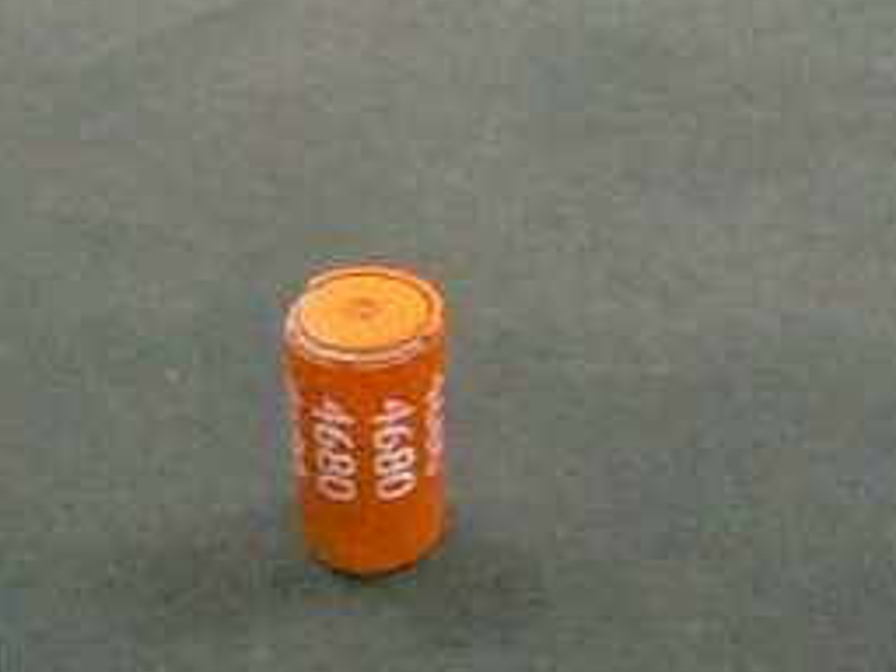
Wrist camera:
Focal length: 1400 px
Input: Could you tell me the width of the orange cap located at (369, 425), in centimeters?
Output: roughly 4.4 cm
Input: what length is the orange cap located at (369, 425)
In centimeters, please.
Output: Around 9.0 cm long.
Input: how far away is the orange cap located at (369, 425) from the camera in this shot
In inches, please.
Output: Estimated at 15.1 in.
